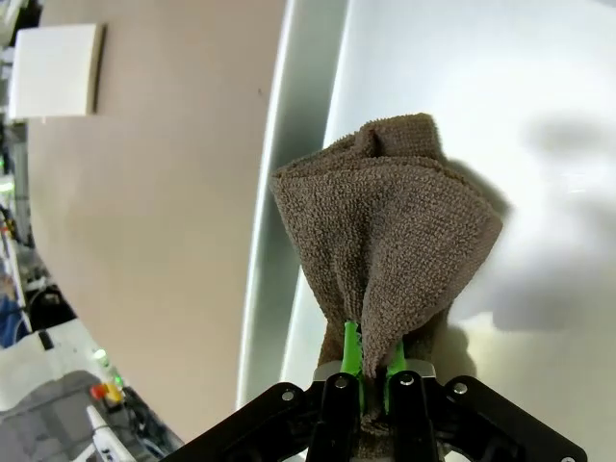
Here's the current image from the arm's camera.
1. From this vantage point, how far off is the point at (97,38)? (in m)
0.29
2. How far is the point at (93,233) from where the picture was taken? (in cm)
37
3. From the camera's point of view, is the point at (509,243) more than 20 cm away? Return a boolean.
False
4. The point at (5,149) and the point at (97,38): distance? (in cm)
211
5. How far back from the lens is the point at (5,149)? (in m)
1.57
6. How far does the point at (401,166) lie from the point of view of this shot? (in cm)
12
